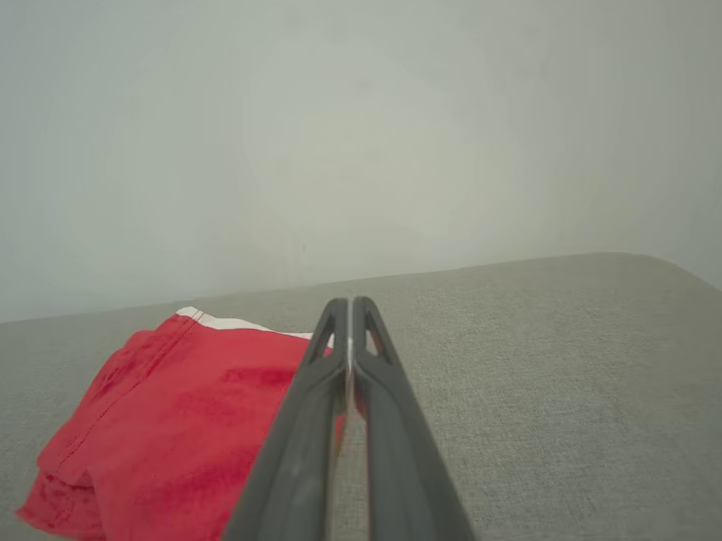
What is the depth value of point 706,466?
approx. 17.8 centimeters
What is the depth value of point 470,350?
approx. 28.9 centimeters
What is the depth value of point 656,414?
approx. 21.1 centimeters
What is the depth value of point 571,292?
approx. 35.7 centimeters
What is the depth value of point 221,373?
approx. 22.9 centimeters
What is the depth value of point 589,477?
approx. 18.3 centimeters
